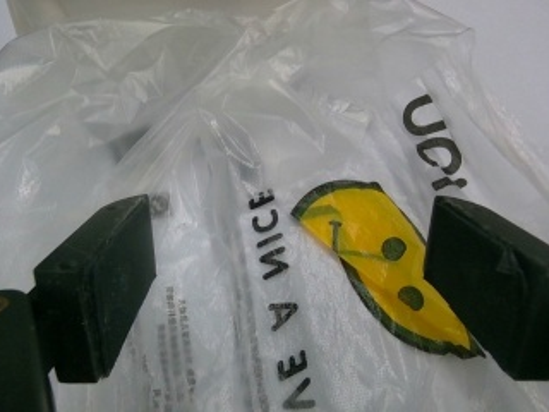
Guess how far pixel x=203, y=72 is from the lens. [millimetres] I'd say 186 millimetres.
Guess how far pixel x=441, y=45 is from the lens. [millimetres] I'd say 167 millimetres.
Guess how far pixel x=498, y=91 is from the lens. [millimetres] I'd say 252 millimetres.
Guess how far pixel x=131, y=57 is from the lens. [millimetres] I'd say 174 millimetres.
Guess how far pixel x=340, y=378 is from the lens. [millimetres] I'd say 164 millimetres.
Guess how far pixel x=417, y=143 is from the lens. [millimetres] I'd say 224 millimetres.
